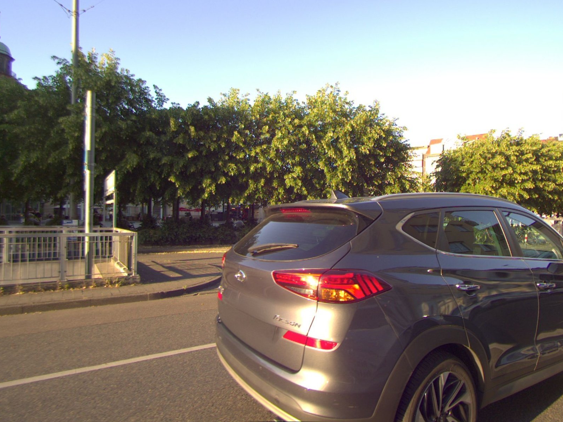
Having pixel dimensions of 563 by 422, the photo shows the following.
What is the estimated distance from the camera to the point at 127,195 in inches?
736

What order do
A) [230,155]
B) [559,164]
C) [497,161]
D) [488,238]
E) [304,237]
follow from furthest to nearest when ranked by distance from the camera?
[559,164]
[497,161]
[230,155]
[488,238]
[304,237]

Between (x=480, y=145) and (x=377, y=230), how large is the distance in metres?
23.0

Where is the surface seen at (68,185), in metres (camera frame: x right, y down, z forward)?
(-9.01, -1.01, 14.75)

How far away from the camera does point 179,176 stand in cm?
1582

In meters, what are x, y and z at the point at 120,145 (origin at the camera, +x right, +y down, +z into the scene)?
(-7.14, -2.78, 15.46)

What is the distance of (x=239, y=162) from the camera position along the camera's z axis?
659 inches

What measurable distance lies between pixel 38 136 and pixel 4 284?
742cm

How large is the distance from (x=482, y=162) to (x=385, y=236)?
23.2 metres

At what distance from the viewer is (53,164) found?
14819 mm

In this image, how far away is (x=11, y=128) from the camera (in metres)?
13.8

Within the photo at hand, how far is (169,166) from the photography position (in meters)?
15.6

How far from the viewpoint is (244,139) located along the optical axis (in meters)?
17.2

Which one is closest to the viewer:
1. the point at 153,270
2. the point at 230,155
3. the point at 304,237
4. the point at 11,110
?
the point at 304,237

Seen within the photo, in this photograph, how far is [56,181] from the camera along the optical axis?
15.3m

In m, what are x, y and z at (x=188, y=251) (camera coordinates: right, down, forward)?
(-3.82, 1.61, 14.28)

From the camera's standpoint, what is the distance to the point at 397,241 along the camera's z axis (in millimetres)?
1998

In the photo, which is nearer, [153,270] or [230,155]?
[153,270]

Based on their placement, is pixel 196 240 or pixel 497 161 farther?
pixel 497 161

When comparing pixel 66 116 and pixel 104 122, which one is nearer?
pixel 66 116

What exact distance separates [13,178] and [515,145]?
91.6ft

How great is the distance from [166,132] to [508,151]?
2060cm

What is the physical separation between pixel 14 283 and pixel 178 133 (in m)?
8.46
